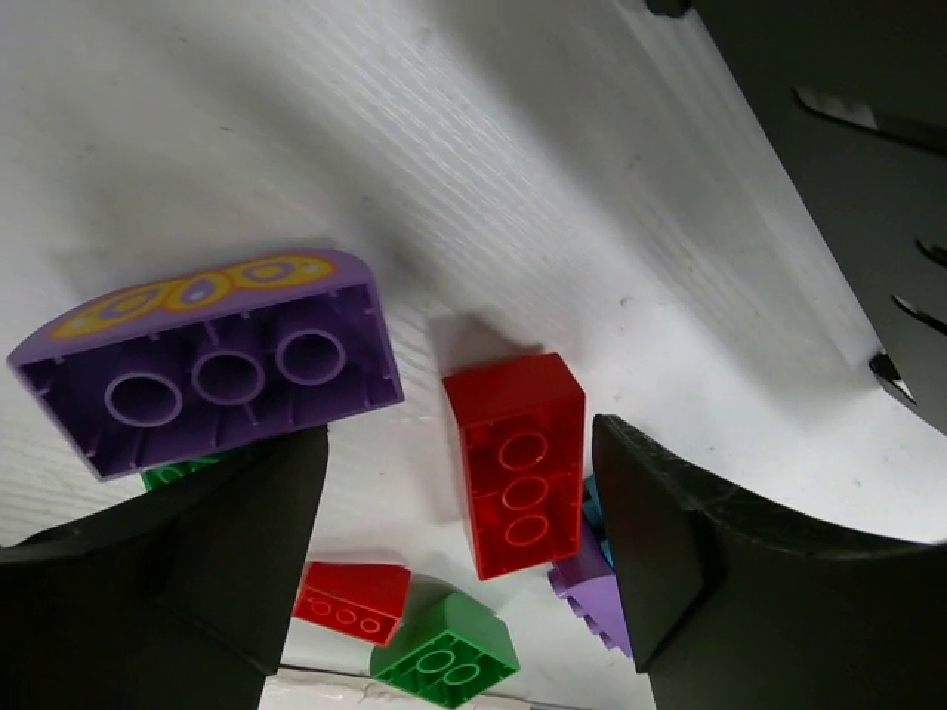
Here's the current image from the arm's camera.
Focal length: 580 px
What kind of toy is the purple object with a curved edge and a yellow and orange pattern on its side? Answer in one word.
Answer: Brick
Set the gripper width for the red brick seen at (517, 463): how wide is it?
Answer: about 3.1 cm
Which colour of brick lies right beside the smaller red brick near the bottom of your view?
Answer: A green brick
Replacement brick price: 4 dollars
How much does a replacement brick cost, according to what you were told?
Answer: A replacement brick costs 4 dollars.
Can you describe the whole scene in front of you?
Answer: Several toy building bricks in red, green, purple and blue are scattered on a pale, whitish surface, some of them showing their hollow undersides. Two dark gripper fingers reach in from the lower left and right, and a large dark object with slots fills the upper right corner.
